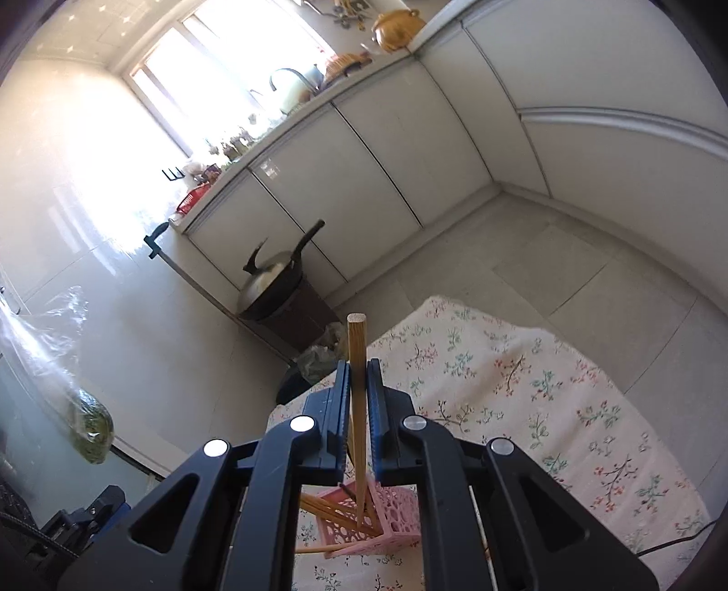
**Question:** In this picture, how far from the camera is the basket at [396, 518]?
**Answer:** 205 millimetres

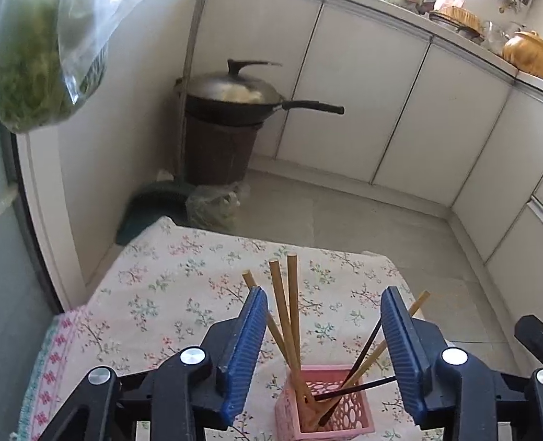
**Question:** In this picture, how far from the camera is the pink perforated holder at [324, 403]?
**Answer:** 297 millimetres

